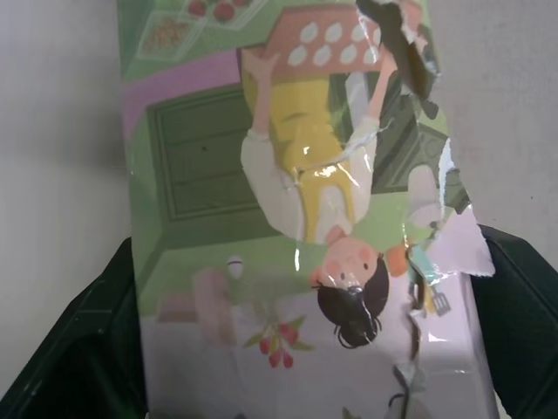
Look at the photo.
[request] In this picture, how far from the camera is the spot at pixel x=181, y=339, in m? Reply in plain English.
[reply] The spot at pixel x=181, y=339 lies at roughly 0.061 m from the camera.
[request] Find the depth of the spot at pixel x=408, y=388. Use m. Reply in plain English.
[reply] The distance from the camera to the spot at pixel x=408, y=388 is 0.060 m.
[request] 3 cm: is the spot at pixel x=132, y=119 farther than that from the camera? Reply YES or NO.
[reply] YES
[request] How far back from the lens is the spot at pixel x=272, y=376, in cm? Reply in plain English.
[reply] The depth of the spot at pixel x=272, y=376 is 6.0 cm.
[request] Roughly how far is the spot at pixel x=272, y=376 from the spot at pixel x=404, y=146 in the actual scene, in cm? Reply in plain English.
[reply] The 3D distance between the spot at pixel x=272, y=376 and the spot at pixel x=404, y=146 comes to 4.8 cm.
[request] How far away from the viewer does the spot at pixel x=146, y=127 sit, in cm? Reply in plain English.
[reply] The range from the camera to the spot at pixel x=146, y=127 is 6.4 cm.
